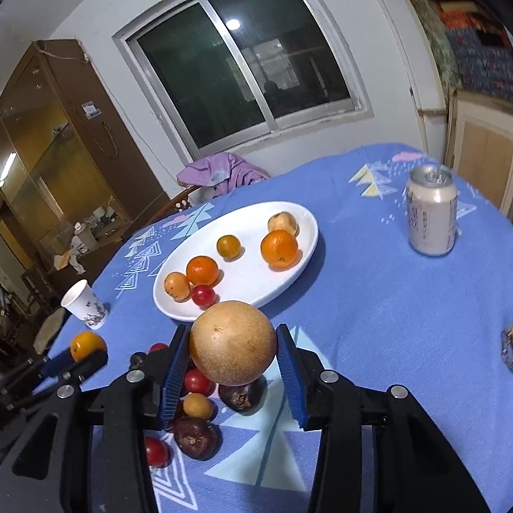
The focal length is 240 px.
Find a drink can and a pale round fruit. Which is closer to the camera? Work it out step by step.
Drink can: pixel (430, 191), depth ~ 17.4 cm
Pale round fruit: pixel (233, 337), depth ~ 10.8 cm
Compare the depths: 10.8 < 17.4
Closer: pale round fruit
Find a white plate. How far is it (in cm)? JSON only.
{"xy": [248, 280], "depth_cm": 32.5}
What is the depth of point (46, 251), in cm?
162.7
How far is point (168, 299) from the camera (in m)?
0.341
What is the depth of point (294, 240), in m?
0.287
